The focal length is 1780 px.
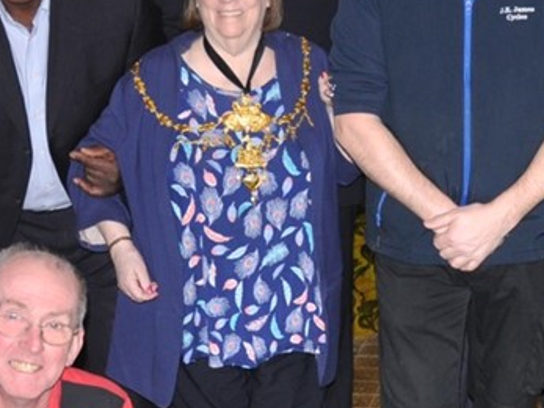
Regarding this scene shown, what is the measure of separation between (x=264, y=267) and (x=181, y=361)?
28cm

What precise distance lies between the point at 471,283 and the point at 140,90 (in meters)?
0.84

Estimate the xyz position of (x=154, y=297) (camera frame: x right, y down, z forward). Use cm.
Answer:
(-25, 21, 400)

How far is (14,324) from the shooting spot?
10.7ft

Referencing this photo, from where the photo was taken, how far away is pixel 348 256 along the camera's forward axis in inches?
170

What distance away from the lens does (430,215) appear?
3.76 metres

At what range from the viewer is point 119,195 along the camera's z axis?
4.12 meters

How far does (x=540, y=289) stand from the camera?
12.8 ft

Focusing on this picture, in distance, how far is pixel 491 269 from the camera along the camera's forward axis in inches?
152

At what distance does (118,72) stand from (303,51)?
0.48 metres

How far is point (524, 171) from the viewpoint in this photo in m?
3.79

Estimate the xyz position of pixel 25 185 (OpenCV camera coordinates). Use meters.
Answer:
(-0.56, -0.04, 4.25)

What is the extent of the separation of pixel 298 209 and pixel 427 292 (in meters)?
0.34

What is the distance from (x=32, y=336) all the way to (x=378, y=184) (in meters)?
0.93

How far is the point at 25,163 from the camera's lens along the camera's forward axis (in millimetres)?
4226

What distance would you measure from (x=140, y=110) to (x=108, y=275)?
48cm

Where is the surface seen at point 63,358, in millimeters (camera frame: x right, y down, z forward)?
(-368, 278, 3294)

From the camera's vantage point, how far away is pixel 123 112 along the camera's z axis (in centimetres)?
401
